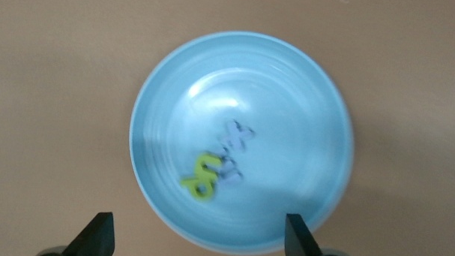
### How far the fingers are from the yellow-green letter? A rough figure will do.
5in

### Right or left: which way to slide the gripper toward the blue plate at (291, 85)?
Right

### How far does the arm still need to advance before the fingertips are even with the blue plate? A rough figure will do.
4in

### up/down in my cam frame to face the blue plate
Up

